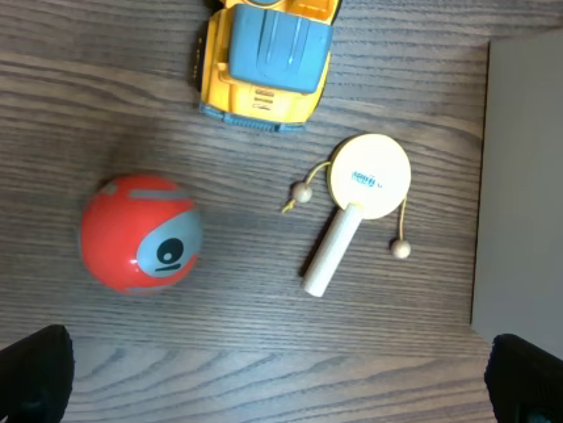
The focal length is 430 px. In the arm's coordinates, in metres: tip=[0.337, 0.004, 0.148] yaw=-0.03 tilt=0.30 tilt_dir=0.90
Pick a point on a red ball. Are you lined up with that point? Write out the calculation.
Red ball: at (142, 226)
Spot straight below the gripper: (231, 197)
Error right in the picture ≈ -0.043 m
Error up in the picture ≈ 0.001 m
Picture right, in the arm's axes = (cos(yaw), sin(yaw)) = (cos(-0.03), sin(-0.03)) = (1.000, -0.030)
Picture up, in the arm's axes = (-sin(yaw), cos(yaw)) = (0.030, 1.000)
Move = error right × picture right + error up × picture up = -0.043 × (1.000, -0.030) + 0.001 × (0.030, 1.000) = (-0.043, 0.002) m
Goal = tip + move = (0.337, 0.004) + (-0.043, 0.002) = (0.294, 0.006) m
Length of the move = √((-0.043)² + 0.002²) = 0.043 m
Lined up (within 0.02 m)? 0.043 ≥ 0.02, so no
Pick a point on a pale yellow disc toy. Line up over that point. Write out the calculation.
Pale yellow disc toy: at (369, 174)
Spot straight below the gripper: (231, 197)
Error right in the picture ≈ 0.079 m
Error up in the picture ≈ 0.013 m
Picture right, in the arm's axes = (cos(yaw), sin(yaw)) = (cos(-0.03), sin(-0.03)) = (1.000, -0.030)
Picture up, in the arm's axes = (-sin(yaw), cos(yaw)) = (0.030, 1.000)
Move = error right × picture right + error up × picture up = 0.079 × (1.000, -0.030) + 0.013 × (0.030, 1.000) = (0.079, 0.011) m
Goal = tip + move = (0.337, 0.004) + (0.079, 0.011) = (0.416, 0.015) m
Length of the move = √(0.079² + 0.011²) = 0.080 m
Lined up to begin with (within 0.02 m)? 0.080 ≥ 0.02, so no
